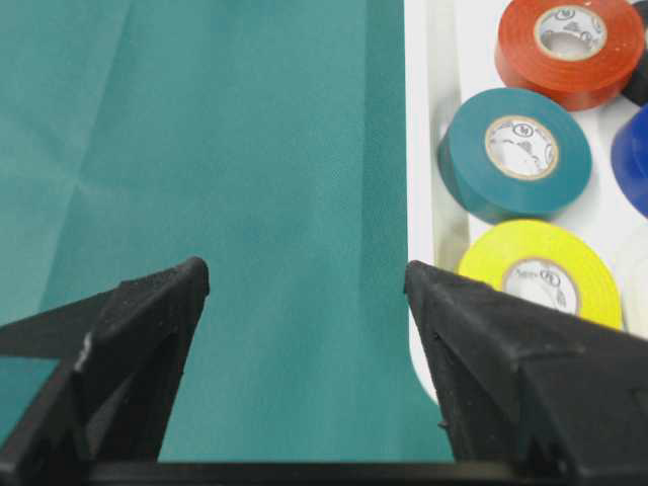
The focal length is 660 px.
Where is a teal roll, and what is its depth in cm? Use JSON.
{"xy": [513, 152], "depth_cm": 33.8}
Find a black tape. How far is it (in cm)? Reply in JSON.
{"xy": [635, 91], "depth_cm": 36.0}
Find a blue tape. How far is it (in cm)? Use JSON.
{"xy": [631, 141], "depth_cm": 33.1}
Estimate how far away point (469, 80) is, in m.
0.357
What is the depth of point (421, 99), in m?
0.295
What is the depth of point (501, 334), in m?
0.100
